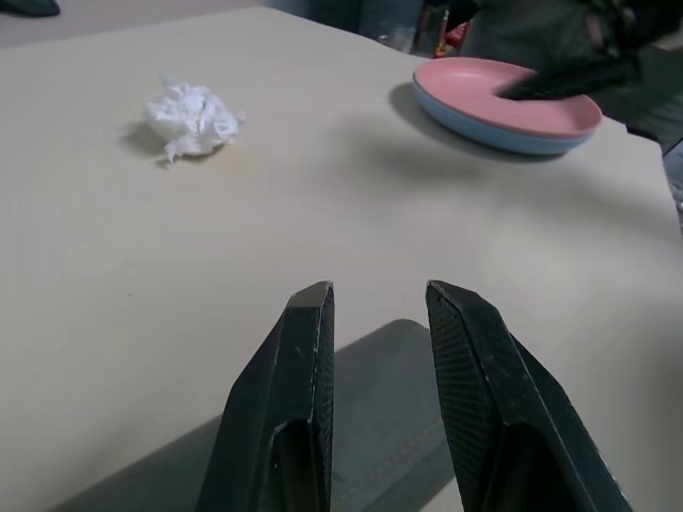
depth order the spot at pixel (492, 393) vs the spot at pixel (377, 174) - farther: the spot at pixel (377, 174)
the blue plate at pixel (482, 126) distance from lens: 36.1 centimeters
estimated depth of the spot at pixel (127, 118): 32.8 centimeters
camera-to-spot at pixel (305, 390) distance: 6.2 centimeters
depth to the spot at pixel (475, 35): 85.3 centimeters
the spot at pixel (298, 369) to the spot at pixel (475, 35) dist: 96.1 centimeters
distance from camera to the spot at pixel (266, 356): 6.9 centimeters
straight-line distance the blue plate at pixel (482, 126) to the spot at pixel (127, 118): 29.2 centimeters
